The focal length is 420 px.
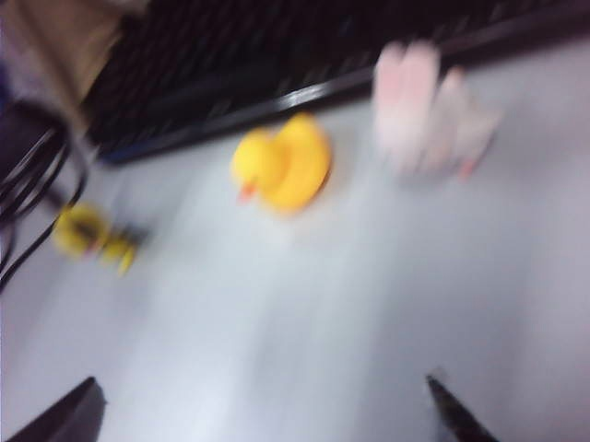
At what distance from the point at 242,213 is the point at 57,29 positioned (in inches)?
10.01

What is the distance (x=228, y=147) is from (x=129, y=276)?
0.354ft

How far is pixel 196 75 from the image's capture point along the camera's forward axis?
0.272 metres

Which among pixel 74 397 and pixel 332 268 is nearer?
pixel 74 397

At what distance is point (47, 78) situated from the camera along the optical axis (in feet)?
1.204

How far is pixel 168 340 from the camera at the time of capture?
23.6cm

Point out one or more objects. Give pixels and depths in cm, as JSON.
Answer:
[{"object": "yellow duck", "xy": [281, 165], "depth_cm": 20.8}]

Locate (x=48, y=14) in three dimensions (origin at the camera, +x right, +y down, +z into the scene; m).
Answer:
(-0.207, -0.169, 0.344)

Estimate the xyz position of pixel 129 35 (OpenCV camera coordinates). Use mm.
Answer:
(-148, -159, 364)

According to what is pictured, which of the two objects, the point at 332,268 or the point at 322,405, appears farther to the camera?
the point at 332,268

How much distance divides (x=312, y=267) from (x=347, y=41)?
0.369ft

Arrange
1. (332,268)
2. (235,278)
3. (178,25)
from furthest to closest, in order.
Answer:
(178,25) > (235,278) > (332,268)

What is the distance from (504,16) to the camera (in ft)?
0.587

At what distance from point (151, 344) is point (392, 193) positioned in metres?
0.159

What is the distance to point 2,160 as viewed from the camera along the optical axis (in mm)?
428

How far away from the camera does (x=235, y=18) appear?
265 mm

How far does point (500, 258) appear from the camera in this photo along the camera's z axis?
0.165 m

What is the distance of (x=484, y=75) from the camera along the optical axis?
0.206 meters
